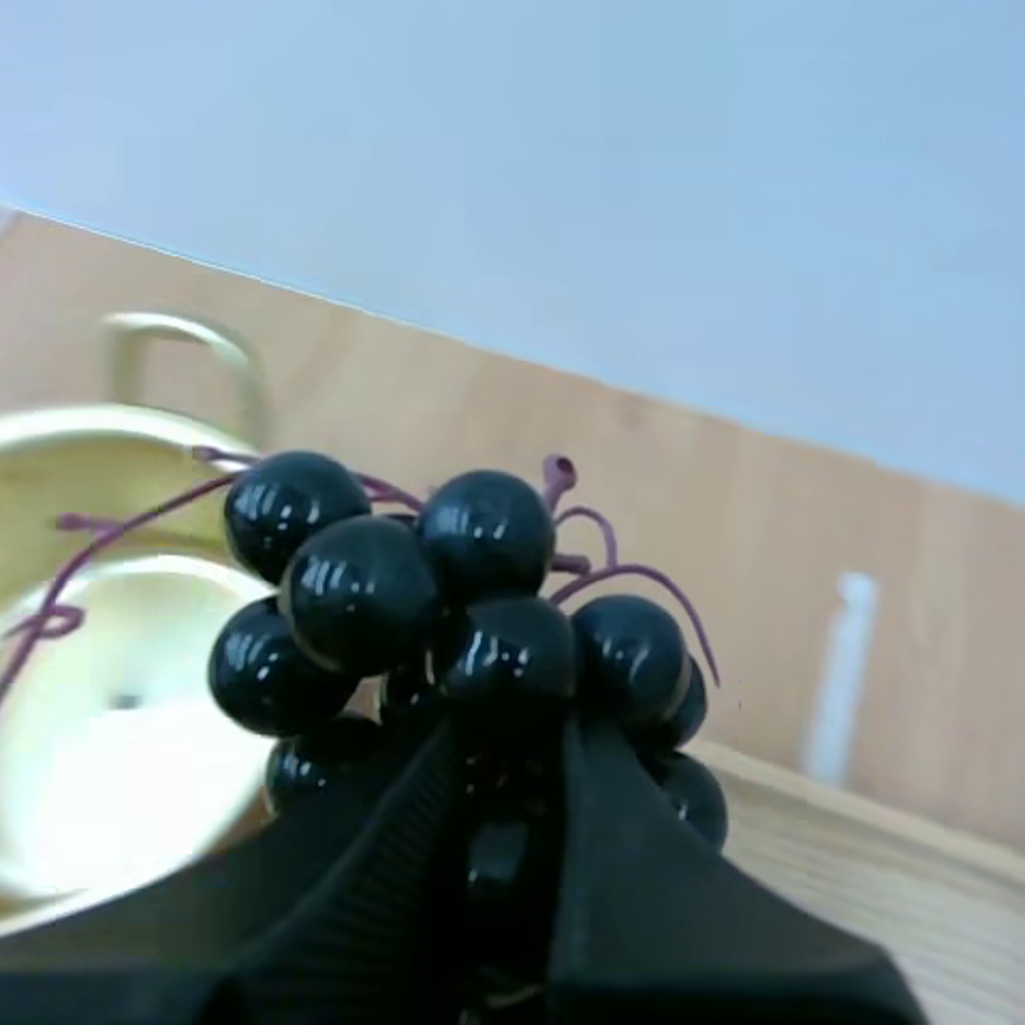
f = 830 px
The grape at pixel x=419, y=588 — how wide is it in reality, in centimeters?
About 1.9 centimeters across.
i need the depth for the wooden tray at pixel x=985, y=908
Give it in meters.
Roughly 0.253 meters from the viewpoint.
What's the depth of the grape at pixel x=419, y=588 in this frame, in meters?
It's roughly 0.111 meters from the lens.
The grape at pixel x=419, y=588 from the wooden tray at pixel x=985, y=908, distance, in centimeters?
Roughly 22.9 centimeters in a straight line.
